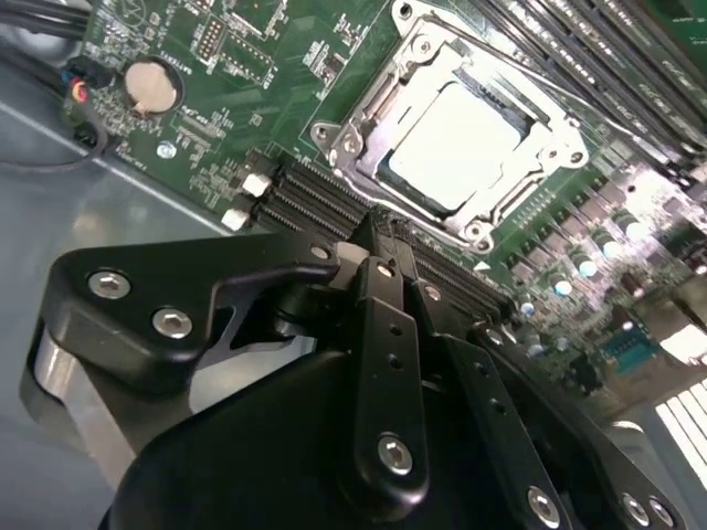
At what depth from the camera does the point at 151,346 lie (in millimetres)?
65

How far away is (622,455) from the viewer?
3.55 inches

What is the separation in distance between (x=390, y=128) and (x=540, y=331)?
14.5cm

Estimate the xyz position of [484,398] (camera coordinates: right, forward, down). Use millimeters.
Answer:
(25, 83, 26)

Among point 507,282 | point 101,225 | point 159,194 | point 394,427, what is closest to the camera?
point 394,427

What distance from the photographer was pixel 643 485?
3.30 inches

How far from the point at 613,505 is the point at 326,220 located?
0.156 m

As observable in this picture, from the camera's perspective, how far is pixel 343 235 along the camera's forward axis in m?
0.211

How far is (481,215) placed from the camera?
20.1 cm

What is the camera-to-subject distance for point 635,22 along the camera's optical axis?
0.509ft

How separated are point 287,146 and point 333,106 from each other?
2.6cm

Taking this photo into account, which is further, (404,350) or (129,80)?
(129,80)

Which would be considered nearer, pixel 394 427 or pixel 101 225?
pixel 394 427

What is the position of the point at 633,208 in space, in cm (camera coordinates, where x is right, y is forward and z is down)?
(12.9, 19.8, -2.5)

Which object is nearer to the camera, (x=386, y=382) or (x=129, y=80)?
(x=386, y=382)

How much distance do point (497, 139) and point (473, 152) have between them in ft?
0.035

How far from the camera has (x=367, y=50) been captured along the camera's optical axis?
0.546ft

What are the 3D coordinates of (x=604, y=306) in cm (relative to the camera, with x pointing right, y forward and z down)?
(13.5, 23.1, 2.3)

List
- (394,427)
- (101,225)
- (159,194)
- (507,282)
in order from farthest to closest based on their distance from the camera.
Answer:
1. (507,282)
2. (159,194)
3. (101,225)
4. (394,427)

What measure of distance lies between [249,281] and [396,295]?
3.9cm

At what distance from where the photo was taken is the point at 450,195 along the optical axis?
0.191 metres

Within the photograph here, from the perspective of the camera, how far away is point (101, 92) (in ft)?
0.589

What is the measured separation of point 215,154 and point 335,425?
0.154 metres
